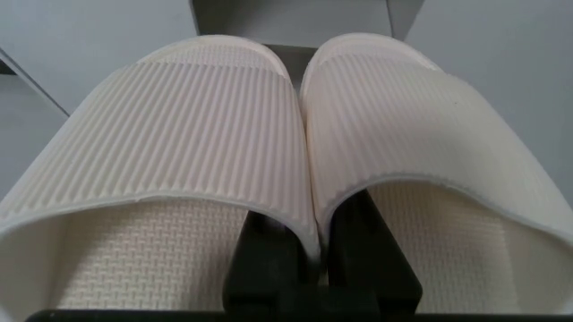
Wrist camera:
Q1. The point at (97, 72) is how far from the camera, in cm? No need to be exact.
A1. I'd say 41 centimeters.

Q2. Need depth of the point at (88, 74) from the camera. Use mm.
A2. Around 411 millimeters.

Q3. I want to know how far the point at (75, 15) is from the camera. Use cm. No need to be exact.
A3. I'd say 33 centimeters.

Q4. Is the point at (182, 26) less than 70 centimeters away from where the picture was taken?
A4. Yes

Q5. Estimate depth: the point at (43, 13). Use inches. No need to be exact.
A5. About 13 inches from the camera.

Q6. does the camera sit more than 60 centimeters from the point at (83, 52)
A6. No

